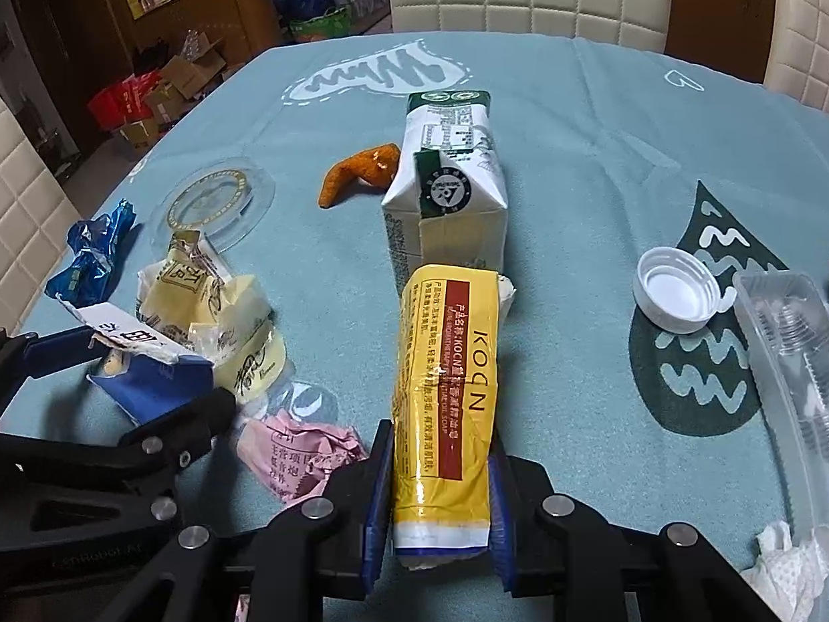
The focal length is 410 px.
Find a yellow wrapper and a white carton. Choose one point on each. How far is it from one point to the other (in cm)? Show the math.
Yellow wrapper: pixel (449, 310), depth ≈ 11.4 cm
White carton: pixel (445, 198), depth ≈ 11.6 cm
Gap across the image ≈ 3.3 cm
Depth gap = 11.6 - 11.4 = 0.2 cm
Distance = √(gap across the image² + depth gap²) = √(3.3² + 0.2²) = 3.3 cm
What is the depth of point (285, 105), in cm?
29.4
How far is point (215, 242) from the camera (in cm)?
20.3
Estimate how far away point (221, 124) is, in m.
0.295
